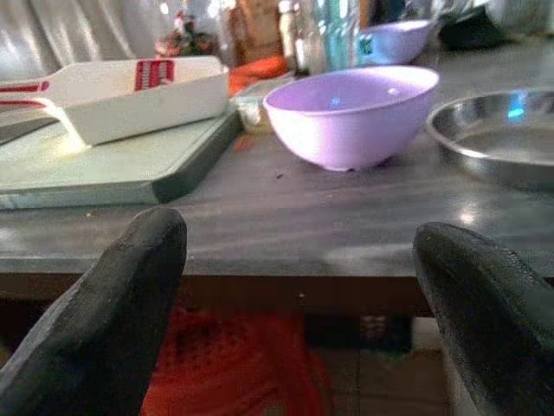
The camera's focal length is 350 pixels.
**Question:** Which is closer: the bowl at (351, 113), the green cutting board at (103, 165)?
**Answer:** the bowl

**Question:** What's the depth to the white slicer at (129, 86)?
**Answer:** 17.6 inches

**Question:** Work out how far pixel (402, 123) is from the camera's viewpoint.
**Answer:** 9.8 inches

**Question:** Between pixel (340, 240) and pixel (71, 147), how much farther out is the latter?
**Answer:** 8.8 inches

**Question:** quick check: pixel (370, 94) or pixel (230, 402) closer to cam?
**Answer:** pixel (370, 94)

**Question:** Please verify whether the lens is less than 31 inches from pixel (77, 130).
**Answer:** yes

